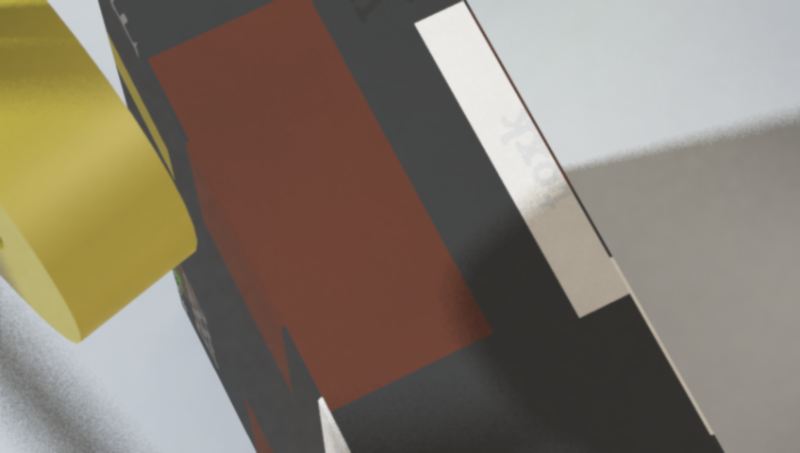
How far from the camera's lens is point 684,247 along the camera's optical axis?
69.4 centimetres

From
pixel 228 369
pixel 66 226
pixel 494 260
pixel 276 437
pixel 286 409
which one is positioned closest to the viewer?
pixel 66 226

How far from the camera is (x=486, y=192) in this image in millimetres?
473

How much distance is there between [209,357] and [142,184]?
14.36 inches

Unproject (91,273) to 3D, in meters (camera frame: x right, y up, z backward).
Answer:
(-0.038, -0.006, -0.318)

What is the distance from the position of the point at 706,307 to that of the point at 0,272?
35.7cm

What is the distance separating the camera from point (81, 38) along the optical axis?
2.355 ft

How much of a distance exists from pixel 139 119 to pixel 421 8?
0.295 ft

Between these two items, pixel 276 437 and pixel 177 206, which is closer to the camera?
pixel 177 206

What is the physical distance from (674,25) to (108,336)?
0.579 ft

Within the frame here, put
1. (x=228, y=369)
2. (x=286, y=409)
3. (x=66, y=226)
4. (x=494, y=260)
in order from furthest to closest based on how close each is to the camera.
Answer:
(x=228, y=369)
(x=286, y=409)
(x=494, y=260)
(x=66, y=226)

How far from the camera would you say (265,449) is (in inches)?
25.11

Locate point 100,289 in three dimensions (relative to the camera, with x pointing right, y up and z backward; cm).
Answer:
(-3.7, -0.8, -32.2)

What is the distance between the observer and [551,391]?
0.459 meters

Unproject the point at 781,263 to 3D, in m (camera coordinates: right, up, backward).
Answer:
(0.101, -0.010, -0.692)

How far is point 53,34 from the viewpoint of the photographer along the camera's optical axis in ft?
1.007

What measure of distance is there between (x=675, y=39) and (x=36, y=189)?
42.7 cm

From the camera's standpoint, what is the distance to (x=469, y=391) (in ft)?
1.506

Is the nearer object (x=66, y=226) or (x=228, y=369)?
(x=66, y=226)

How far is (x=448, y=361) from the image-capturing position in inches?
18.15

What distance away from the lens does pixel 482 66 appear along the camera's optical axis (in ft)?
1.580

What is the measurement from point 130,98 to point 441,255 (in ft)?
0.351

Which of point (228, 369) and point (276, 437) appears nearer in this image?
point (276, 437)
